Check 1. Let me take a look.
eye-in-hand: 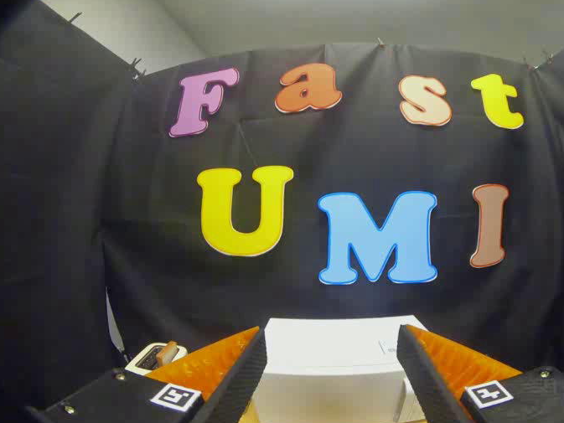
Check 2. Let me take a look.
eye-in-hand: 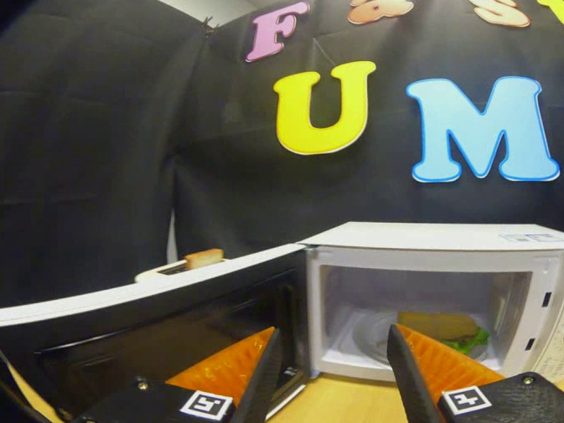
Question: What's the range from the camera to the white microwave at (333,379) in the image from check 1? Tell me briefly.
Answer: I'd estimate 16.2 inches.

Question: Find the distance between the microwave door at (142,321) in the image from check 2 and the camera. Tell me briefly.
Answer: Maybe 5.7 inches.

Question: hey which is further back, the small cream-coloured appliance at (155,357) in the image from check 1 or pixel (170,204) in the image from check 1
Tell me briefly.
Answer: Pixel (170,204) in the image from check 1 is further.

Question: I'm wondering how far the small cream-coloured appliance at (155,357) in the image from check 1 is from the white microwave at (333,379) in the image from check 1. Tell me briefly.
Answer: Around 18.6 inches.

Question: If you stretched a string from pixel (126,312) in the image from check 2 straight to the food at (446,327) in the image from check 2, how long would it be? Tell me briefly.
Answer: Roughly 14.6 inches.

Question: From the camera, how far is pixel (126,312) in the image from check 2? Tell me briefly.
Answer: About 5.4 inches.

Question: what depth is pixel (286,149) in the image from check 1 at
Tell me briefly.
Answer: 32.7 inches from the camera.

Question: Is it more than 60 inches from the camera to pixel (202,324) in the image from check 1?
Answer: Nope.

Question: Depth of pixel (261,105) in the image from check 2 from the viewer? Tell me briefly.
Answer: It's roughly 31.4 inches from the lens.

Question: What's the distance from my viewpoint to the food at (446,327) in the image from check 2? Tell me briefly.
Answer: I'd estimate 11.5 inches.

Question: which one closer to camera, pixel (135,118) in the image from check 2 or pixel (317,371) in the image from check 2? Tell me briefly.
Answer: That's pixel (317,371) in the image from check 2.

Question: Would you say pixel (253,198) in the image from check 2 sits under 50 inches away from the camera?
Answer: Yep.

